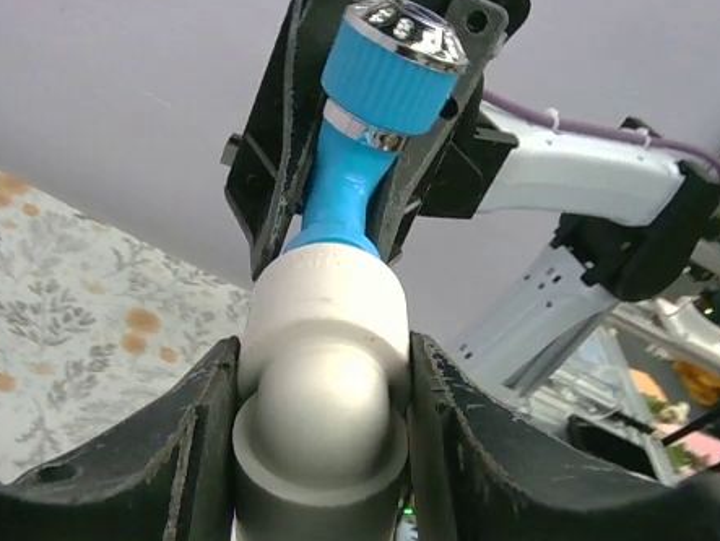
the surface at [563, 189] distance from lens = 43.4 centimetres
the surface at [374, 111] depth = 17.7 centimetres
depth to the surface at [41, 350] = 62.1 centimetres
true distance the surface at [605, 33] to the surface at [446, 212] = 48.5 centimetres
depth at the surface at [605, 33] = 72.7 centimetres
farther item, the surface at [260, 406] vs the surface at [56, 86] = the surface at [56, 86]
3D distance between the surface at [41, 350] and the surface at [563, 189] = 50.9 centimetres
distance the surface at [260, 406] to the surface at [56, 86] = 80.9 centimetres
